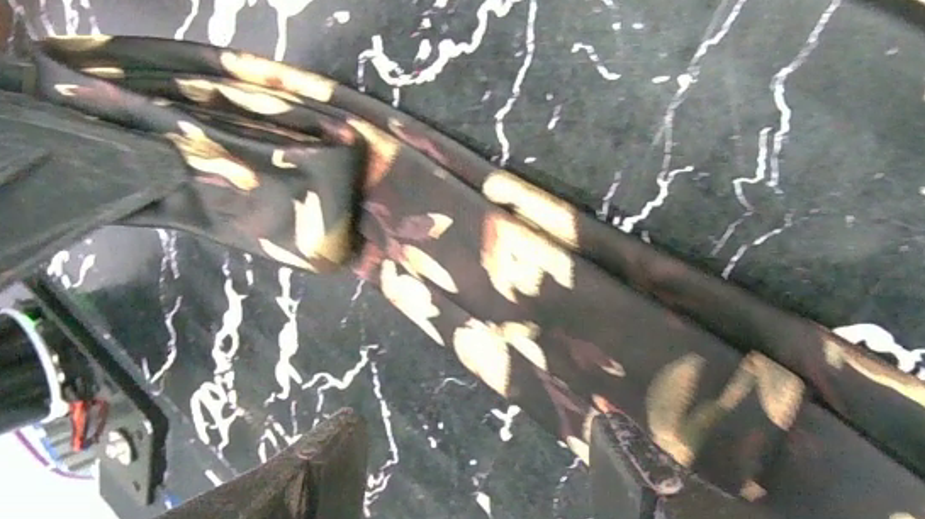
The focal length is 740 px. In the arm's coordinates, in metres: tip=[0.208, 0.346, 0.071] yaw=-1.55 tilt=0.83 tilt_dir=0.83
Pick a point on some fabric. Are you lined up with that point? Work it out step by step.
Fabric: pixel (593, 328)
Spot straight below the gripper: (594, 360)
Error right in the picture ≈ -0.001 m
Error up in the picture ≈ 0.009 m
Picture right, in the arm's axes = (cos(yaw), sin(yaw)) = (cos(-1.55), sin(-1.55)) = (0.021, -1.000)
Picture up, in the arm's axes = (-sin(yaw), cos(yaw)) = (1.000, 0.021)
Move = error right × picture right + error up × picture up = -0.001 × (0.021, -1.000) + 0.009 × (1.000, 0.021) = (0.009, 0.001) m
Target = tip + move = (0.208, 0.346) + (0.009, 0.001) = (0.217, 0.347) m
Distance to move = √(0.009² + 0.001²) = 0.009 m
Lined up (within 0.02 m)? 0.009 < 0.02, so yes
